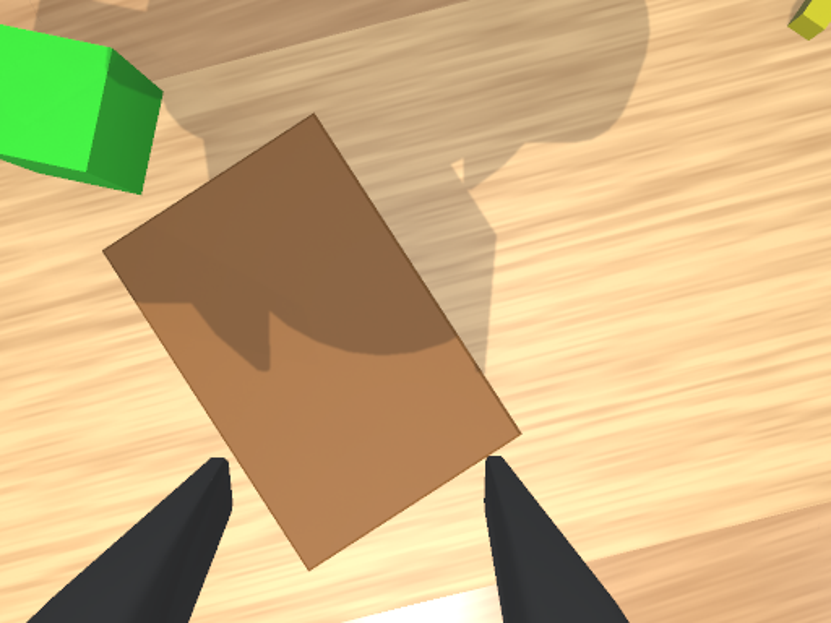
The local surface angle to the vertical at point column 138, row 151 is 0 degrees.
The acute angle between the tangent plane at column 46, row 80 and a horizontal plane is 0 degrees.
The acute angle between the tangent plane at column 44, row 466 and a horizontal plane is 0 degrees.
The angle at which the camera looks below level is 90 degrees.
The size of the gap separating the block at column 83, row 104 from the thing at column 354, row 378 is 0.04 m.
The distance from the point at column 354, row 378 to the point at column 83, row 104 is 0.14 m.
